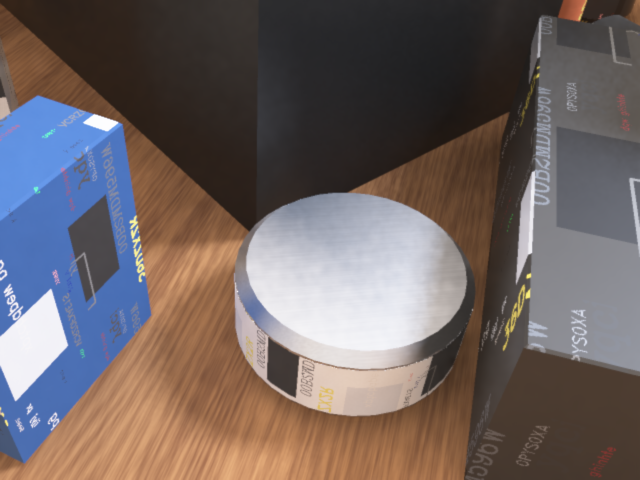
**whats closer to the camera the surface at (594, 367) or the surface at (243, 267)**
The surface at (594, 367).

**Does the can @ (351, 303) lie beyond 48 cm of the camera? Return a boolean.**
False

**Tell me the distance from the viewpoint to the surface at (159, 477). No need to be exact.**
21 cm.

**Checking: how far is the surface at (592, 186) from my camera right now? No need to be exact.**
22 cm.

